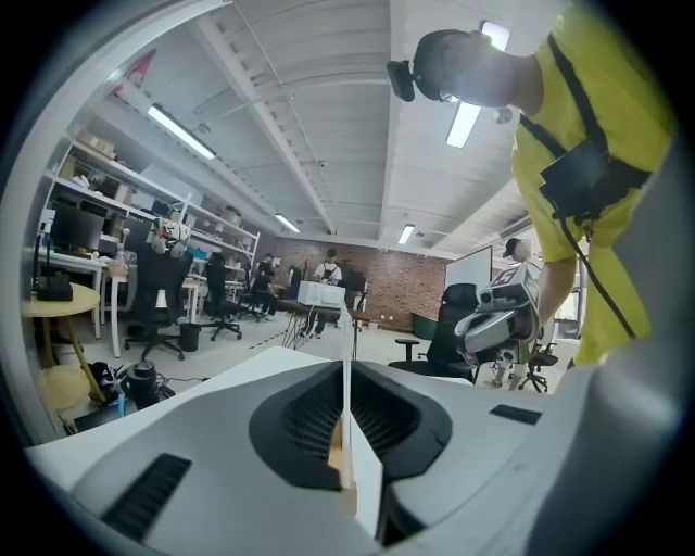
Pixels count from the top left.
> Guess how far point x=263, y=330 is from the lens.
about 8.9 feet
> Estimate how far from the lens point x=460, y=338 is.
about 0.6 feet
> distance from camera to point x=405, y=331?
about 14.8 feet
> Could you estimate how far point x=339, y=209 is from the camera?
about 13.0 feet
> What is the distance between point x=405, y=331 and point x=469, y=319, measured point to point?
about 15.7 feet
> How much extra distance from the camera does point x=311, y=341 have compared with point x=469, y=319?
about 8.4 feet
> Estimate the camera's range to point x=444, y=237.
about 13.7 feet
